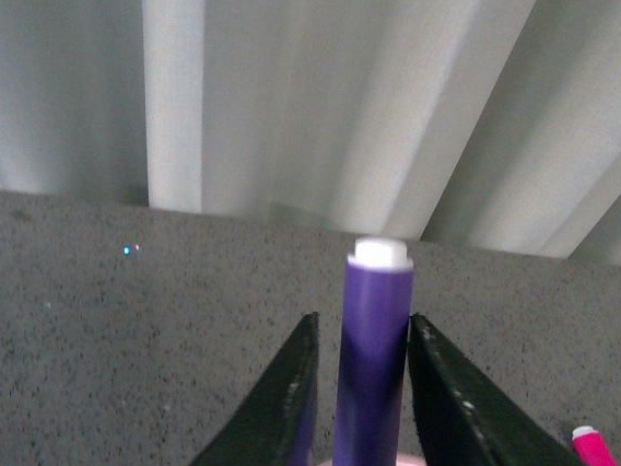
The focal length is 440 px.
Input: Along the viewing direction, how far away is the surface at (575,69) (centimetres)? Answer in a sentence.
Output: That's 30.7 centimetres.
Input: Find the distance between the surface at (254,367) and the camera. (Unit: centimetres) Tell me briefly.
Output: 25.3 centimetres from the camera.
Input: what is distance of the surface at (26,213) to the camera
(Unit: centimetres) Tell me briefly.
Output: 31.6 centimetres from the camera.
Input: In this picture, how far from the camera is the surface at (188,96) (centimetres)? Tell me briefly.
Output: Maybe 28.4 centimetres.
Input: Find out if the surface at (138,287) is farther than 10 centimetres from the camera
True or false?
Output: True
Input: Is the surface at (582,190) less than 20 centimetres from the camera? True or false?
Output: False
